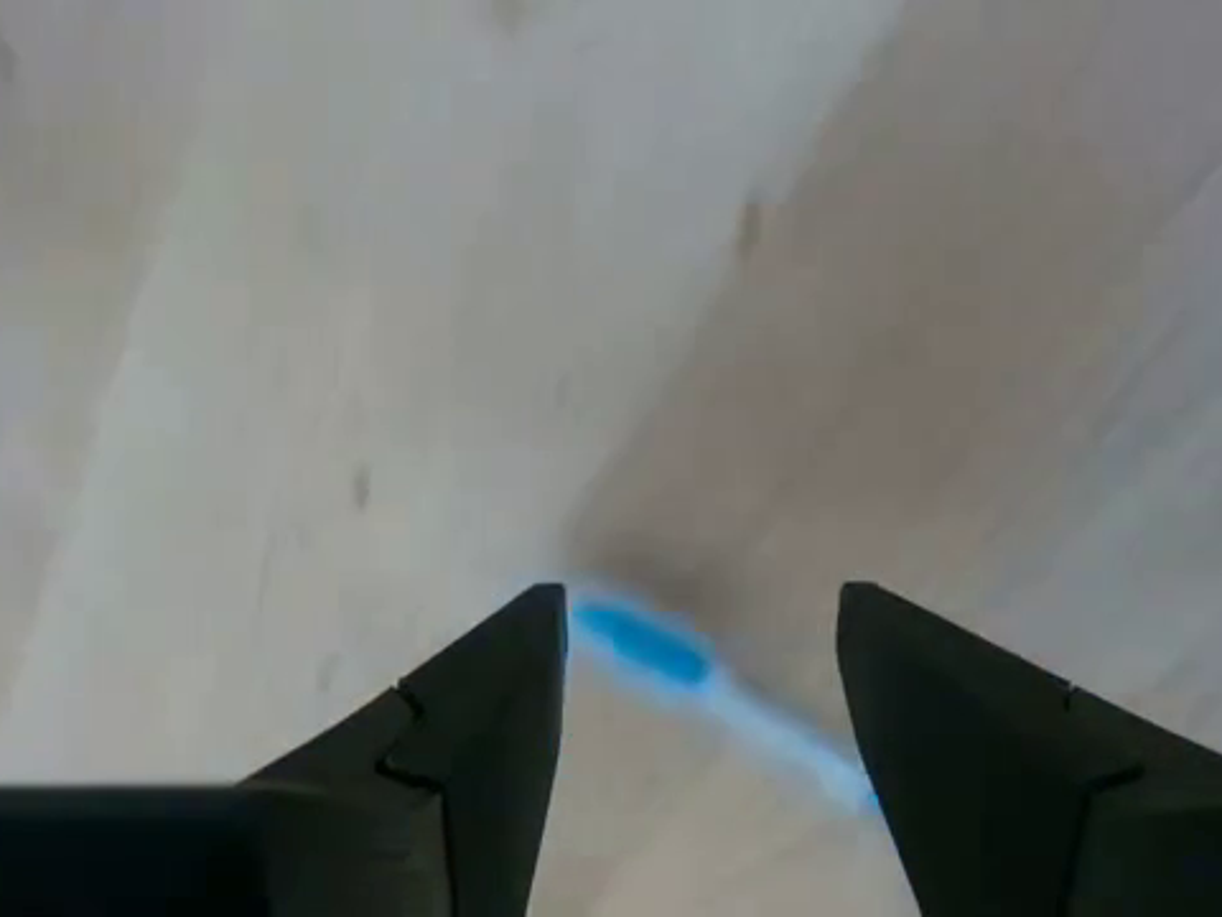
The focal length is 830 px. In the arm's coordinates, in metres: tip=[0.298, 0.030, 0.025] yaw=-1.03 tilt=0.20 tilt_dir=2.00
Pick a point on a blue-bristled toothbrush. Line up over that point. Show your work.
Blue-bristled toothbrush: at (660, 658)
Spot straight below the gripper: (718, 518)
Error right in the picture ≈ -0.009 m
Error up in the picture ≈ -0.026 m
Picture right, in the arm's axes = (cos(yaw), sin(yaw)) = (cos(-1.03), sin(-1.03)) = (0.515, -0.857)
Picture up, in the arm's axes = (-sin(yaw), cos(yaw)) = (0.857, 0.515)
Move = error right × picture right + error up × picture up = -0.009 × (0.515, -0.857) + (-0.026) × (0.857, 0.515) = (-0.027, -0.006) m
Target = tip + move = (0.298, 0.030) + (-0.027, -0.006) = (0.271, 0.024) m
Length of the move = √((-0.027)² + (-0.006)²) = 0.028 m
Lined up before the move (within 0.02 m)? 0.028 ≥ 0.02, so no
